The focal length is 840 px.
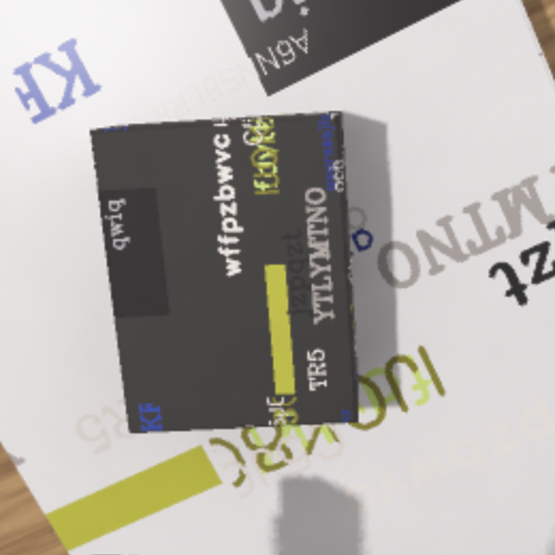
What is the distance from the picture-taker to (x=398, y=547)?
20.4 centimetres

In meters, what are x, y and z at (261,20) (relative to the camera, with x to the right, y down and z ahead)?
(-0.003, -0.055, 0.179)

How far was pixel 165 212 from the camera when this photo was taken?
0.550 feet

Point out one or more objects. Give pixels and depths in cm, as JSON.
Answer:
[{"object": "box", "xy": [229, 272], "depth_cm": 16.9}, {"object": "book", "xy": [466, 238], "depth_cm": 18.5}]

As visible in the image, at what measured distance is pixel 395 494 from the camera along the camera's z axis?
0.658ft

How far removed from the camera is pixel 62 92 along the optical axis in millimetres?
187

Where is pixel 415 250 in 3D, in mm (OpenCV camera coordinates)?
(31, -6, 187)

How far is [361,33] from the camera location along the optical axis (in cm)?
17.8

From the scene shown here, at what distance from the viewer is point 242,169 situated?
16.4cm

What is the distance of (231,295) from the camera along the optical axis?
170 mm

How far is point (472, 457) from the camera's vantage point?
0.196 m
